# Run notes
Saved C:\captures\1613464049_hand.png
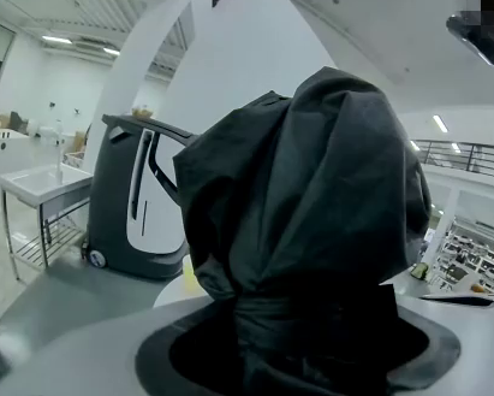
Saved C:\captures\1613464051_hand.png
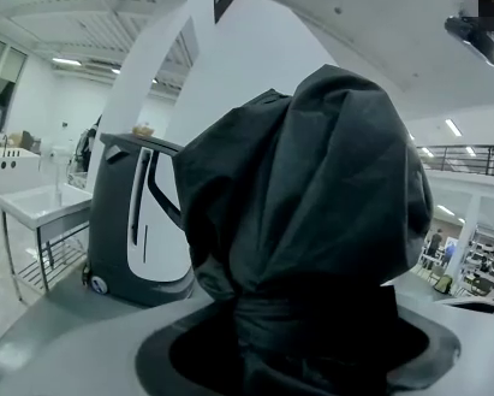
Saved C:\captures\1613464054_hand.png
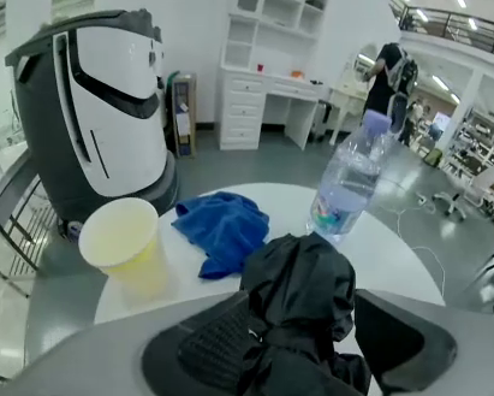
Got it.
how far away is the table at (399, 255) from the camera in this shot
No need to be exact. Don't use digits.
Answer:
twenty-four centimetres
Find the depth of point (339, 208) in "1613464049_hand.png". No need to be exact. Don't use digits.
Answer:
seven centimetres
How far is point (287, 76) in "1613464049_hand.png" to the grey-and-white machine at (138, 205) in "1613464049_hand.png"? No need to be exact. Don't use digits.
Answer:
two hundred forty-seven centimetres
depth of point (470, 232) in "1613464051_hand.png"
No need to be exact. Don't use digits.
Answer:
one hundred ninety-eight centimetres
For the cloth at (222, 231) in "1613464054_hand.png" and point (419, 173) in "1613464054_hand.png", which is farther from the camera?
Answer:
point (419, 173) in "1613464054_hand.png"
